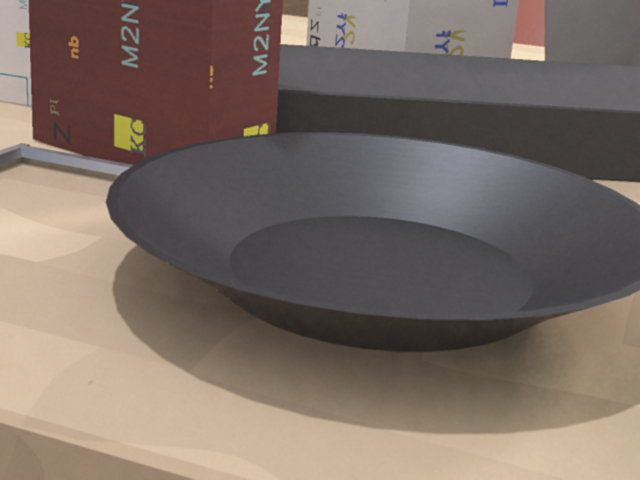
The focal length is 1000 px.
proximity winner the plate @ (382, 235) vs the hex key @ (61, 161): plate
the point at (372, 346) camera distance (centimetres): 24
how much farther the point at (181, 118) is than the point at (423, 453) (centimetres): 15
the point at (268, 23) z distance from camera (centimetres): 36
